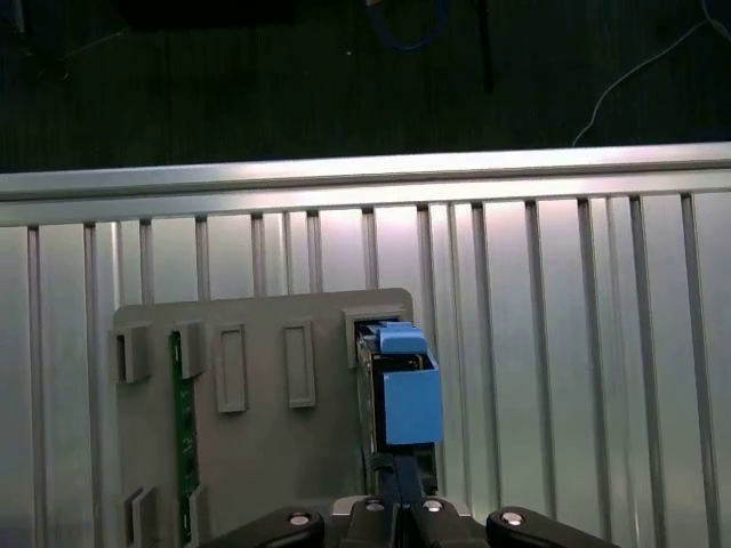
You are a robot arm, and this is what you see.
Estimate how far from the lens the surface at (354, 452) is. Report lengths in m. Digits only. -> 0.31
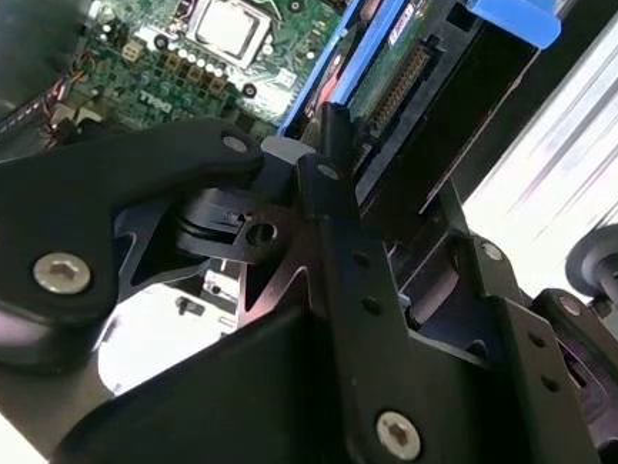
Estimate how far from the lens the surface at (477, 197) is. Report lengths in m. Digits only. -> 0.49
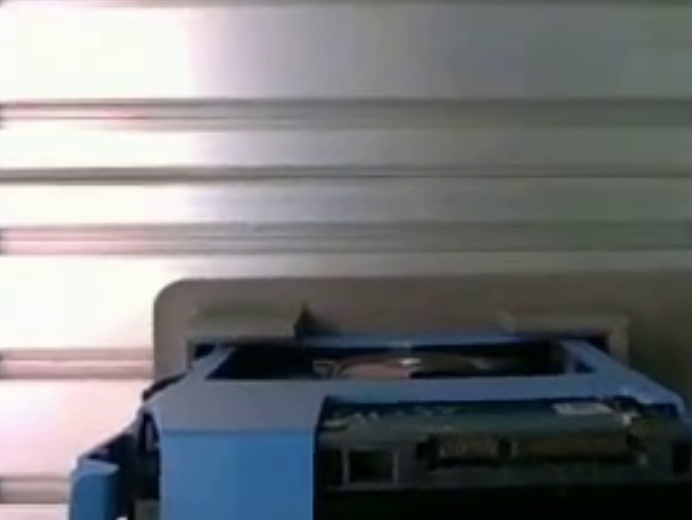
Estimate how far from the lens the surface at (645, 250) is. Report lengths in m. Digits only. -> 0.33
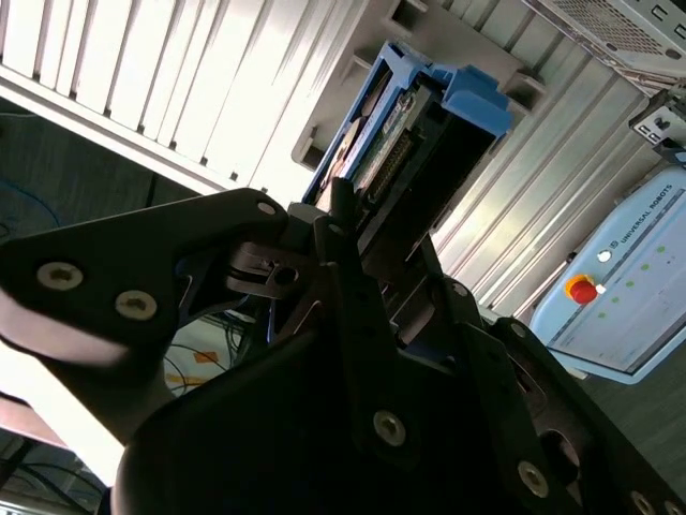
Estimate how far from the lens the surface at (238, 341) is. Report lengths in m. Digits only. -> 1.54
